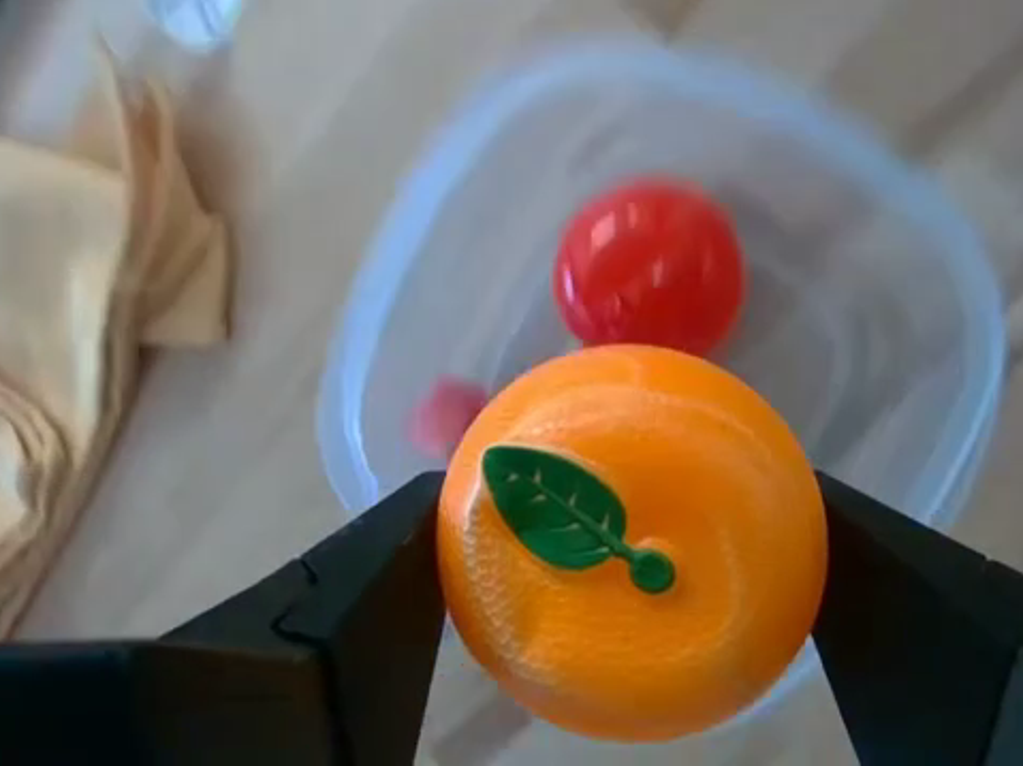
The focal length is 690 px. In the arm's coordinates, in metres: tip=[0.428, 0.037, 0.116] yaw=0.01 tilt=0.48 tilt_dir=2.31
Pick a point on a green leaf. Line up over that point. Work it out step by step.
Green leaf: at (558, 508)
Going straight down, the gripper lands at: (635, 509)
Gap right in the picture ≈ 0.000 m
Gap up in the picture ≈ 0.006 m
Picture right, in the arm's axes = (cos(yaw), sin(yaw)) = (cos(0.01), sin(0.01)) = (1.000, 0.010)
Picture up, in the arm's axes = (-sin(yaw), cos(yaw)) = (-0.010, 1.000)
Move = gap right × picture right + gap up × picture up = 0.000 × (1.000, 0.010) + 0.006 × (-0.010, 1.000) = (0.000, 0.006) m
New position = tip + move = (0.428, 0.037) + (0.000, 0.006) = (0.428, 0.043) m
Distance to move = √(0.000² + 0.006²) = 0.006 m
Lined up already (within 0.02 m)? 0.006 < 0.02, so yes
